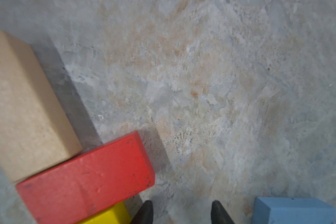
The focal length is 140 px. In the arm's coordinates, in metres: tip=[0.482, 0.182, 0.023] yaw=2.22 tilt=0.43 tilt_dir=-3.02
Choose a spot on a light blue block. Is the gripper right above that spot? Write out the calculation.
Light blue block: at (292, 222)
Where the gripper would land: (182, 202)
Error right in the image ≈ 0.078 m
Error up in the image ≈ -0.014 m
Image right, in the arm's axes = (cos(yaw), sin(yaw)) = (cos(2.22), sin(2.22)) = (-0.605, 0.797)
Image up, in the arm's axes = (-sin(yaw), cos(yaw)) = (-0.797, -0.605)
Move = error right × image right + error up × image up = 0.078 × (-0.605, 0.797) + (-0.014) × (-0.797, -0.605) = (-0.036, 0.071) m
Target = tip + move = (0.482, 0.182) + (-0.036, 0.071) = (0.446, 0.253) m
Distance to move = √((-0.036)² + 0.071²) = 0.080 m
Lined up (within 0.02 m)? 0.080 ≥ 0.02, so no
